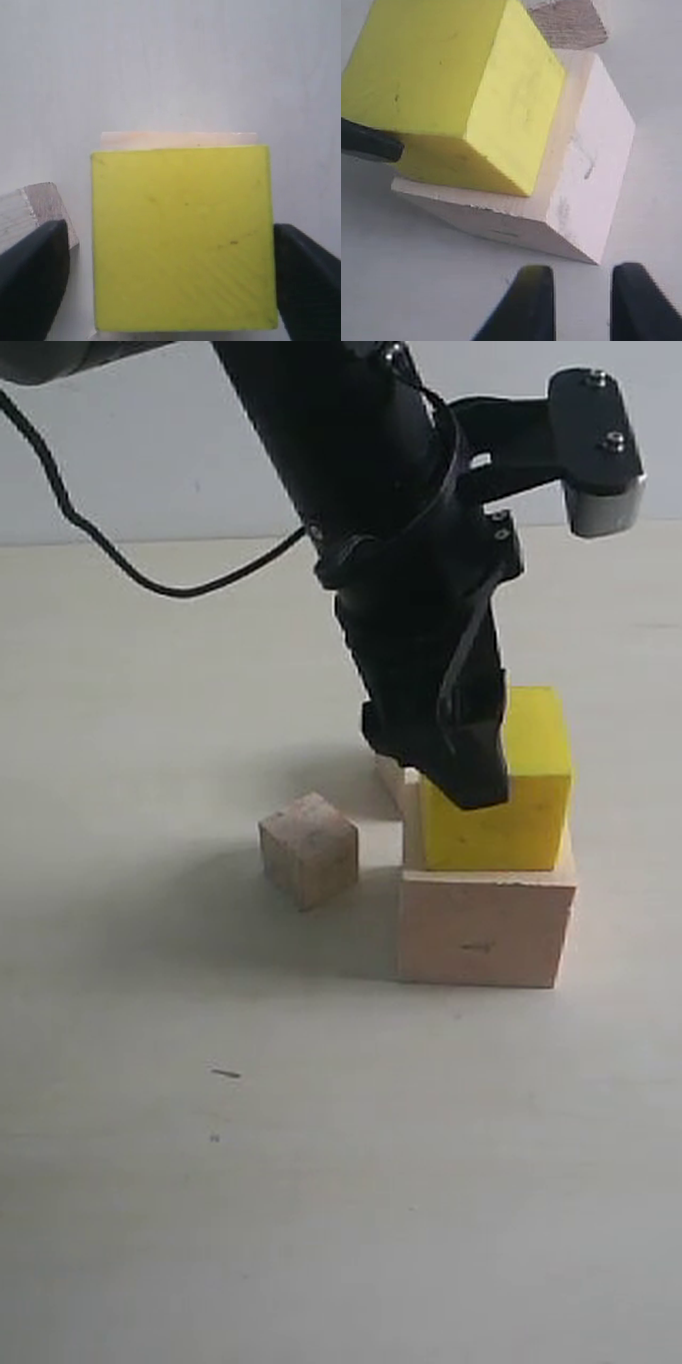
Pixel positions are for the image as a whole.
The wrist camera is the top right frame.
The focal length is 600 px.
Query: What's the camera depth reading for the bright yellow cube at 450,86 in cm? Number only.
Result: 21.1
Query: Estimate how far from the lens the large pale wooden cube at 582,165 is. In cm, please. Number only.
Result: 27.0
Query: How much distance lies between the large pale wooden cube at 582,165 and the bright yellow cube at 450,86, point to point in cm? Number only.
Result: 8.4
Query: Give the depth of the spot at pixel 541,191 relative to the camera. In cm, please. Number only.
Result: 25.1
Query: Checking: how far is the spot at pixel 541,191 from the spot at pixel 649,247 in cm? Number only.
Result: 8.5
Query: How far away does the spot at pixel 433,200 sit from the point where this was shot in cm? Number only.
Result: 27.9
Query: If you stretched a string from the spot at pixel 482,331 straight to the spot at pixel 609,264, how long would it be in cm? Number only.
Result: 22.7
